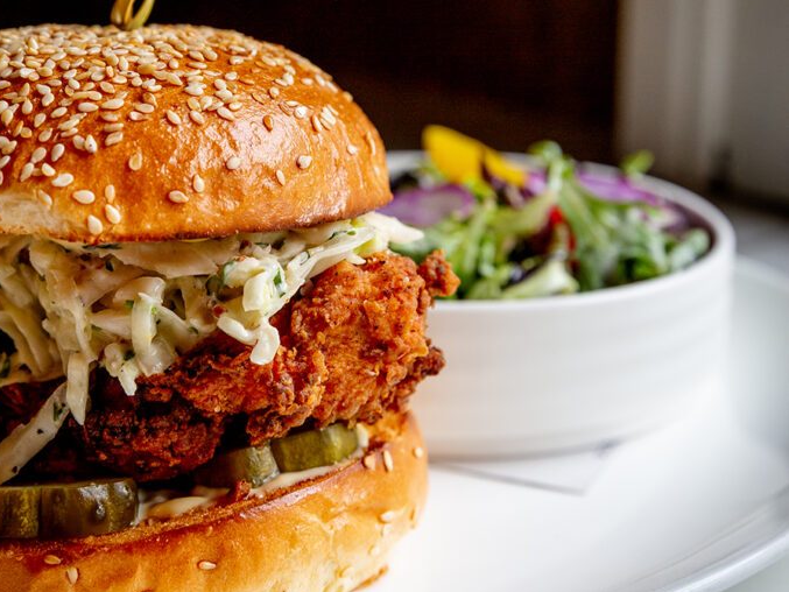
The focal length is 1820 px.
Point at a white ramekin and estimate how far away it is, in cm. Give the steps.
Position in the image: (580, 357)
Edges: (423, 423), (731, 293)
Span in pixels = √((731 − 423)² + (423 − 293)²) = 334 px
True span ≈ 8.4 cm
Depth = focal length × true span / span in pixels = 1820 × 8.4 / 334 = 45.8 cm
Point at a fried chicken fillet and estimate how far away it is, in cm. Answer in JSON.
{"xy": [201, 386], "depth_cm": 36.6}
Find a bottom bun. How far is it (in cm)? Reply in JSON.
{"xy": [191, 558], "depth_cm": 36.5}
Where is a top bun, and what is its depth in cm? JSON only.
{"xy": [112, 138], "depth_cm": 36.4}
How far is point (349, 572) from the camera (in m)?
0.380
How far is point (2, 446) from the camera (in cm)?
37.7
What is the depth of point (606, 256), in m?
0.500
